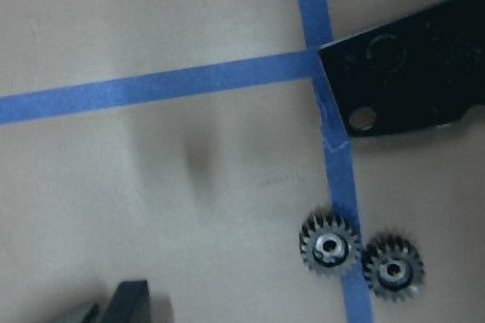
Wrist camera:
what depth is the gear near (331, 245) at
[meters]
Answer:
0.207m
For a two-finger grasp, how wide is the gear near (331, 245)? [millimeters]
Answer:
22mm
